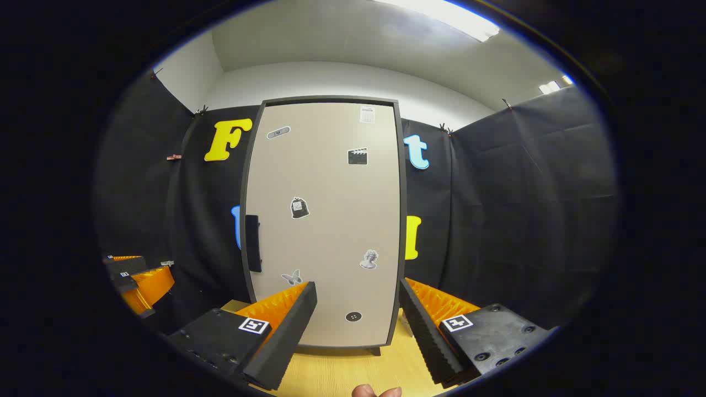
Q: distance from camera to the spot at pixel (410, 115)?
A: about 113 cm
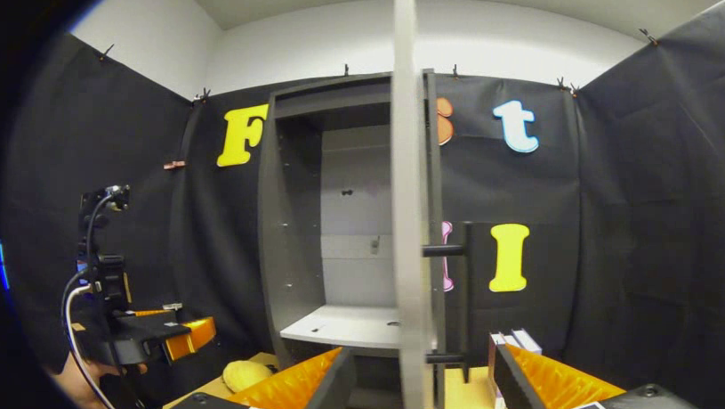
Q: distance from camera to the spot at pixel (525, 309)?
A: about 89 cm
